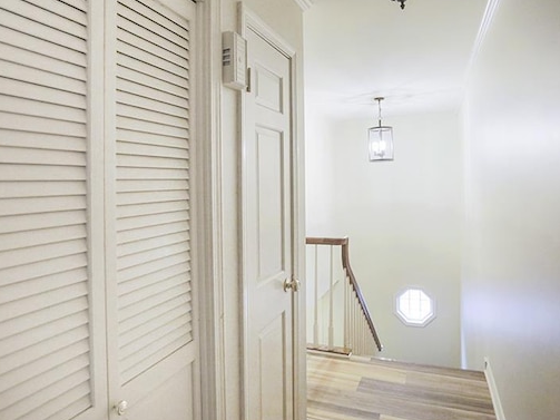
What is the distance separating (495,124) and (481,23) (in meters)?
0.65

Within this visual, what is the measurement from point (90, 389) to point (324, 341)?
16.0 ft

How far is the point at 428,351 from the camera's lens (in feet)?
18.8

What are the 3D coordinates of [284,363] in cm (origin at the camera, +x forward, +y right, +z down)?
(185, 2, 72)

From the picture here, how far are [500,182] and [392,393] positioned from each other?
1507mm

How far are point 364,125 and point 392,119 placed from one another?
0.41 metres

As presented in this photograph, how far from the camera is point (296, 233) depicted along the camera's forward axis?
6.40ft

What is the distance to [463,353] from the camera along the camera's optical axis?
189 inches

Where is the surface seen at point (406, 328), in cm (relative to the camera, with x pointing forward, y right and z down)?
(578, 186, 173)

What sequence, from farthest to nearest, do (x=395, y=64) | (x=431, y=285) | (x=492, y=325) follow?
(x=431, y=285) > (x=395, y=64) > (x=492, y=325)

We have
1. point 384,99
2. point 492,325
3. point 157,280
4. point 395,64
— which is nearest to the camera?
point 157,280

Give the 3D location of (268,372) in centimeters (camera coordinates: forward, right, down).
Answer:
(170, -5, 70)

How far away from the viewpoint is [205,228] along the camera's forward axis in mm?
1271

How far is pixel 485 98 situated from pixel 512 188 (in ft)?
3.17

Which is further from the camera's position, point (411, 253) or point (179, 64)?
point (411, 253)

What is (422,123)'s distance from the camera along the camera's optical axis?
5.54 metres

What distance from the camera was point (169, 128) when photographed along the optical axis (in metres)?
1.15

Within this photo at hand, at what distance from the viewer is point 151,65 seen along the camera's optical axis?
1077mm

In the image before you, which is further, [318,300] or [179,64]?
[318,300]

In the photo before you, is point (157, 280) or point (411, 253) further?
point (411, 253)

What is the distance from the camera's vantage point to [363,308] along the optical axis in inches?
143

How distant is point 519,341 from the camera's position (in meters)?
1.68

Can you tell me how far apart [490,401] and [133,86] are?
8.75 ft
